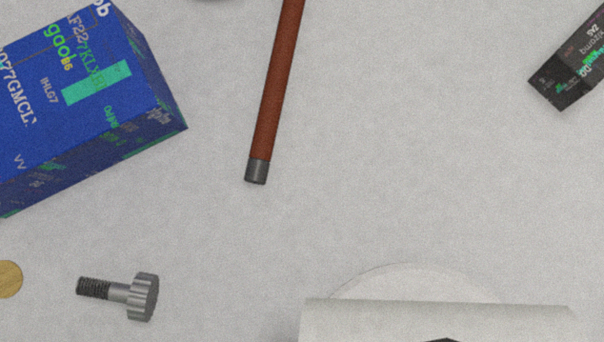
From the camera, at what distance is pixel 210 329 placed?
486mm

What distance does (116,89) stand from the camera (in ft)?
1.40

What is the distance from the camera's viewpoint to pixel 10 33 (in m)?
0.52

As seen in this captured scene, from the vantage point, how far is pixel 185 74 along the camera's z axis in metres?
0.50

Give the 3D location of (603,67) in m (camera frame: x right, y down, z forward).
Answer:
(0.162, -0.056, 0.416)

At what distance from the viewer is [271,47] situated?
502 millimetres

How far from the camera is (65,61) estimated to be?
1.412ft

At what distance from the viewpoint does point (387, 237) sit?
1.588 ft

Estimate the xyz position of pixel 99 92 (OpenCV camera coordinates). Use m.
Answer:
(-0.108, -0.042, 0.427)

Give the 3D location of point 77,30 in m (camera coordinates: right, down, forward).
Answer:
(-0.121, -0.076, 0.432)

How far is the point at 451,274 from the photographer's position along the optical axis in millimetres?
445

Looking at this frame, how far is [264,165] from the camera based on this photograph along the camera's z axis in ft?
1.58

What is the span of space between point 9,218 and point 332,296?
210mm
